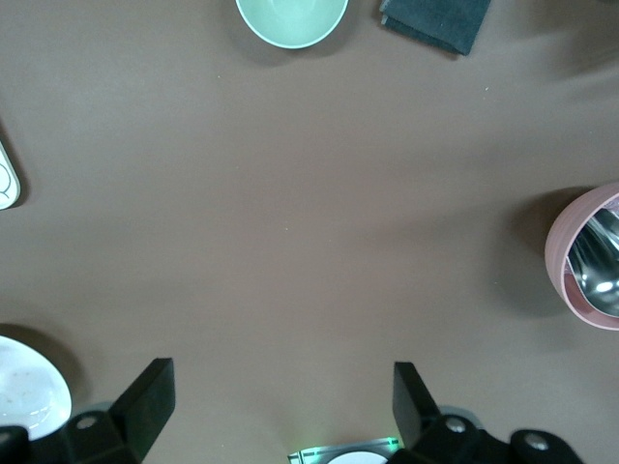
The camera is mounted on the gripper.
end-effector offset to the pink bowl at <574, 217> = 33.6 cm to the right, 4.6 cm up, 29.4 cm forward.
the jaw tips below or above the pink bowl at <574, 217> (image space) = Below.
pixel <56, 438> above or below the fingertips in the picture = Below.
